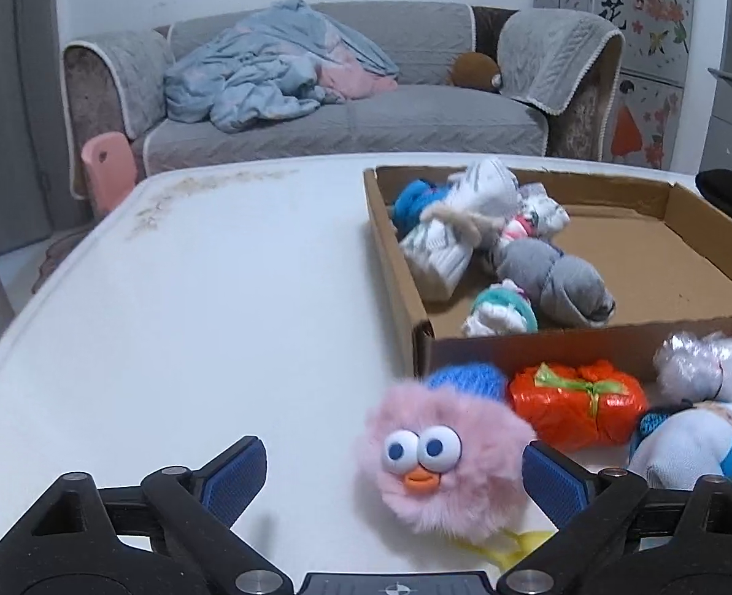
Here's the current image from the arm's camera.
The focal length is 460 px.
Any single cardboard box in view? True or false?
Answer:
true
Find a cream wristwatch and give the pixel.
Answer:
I can't answer that: there isn't a cream wristwatch in the photo.
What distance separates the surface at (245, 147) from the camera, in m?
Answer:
1.160 m
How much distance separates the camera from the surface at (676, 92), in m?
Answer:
1.373 m
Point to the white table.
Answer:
(165, 306)
